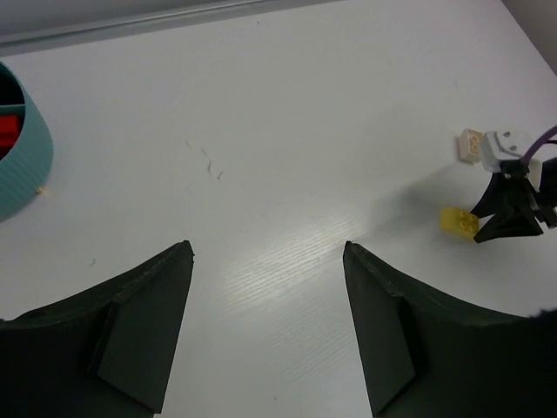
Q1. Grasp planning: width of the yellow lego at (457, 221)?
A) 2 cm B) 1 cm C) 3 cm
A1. C

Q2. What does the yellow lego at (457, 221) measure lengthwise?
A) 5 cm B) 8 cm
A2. A

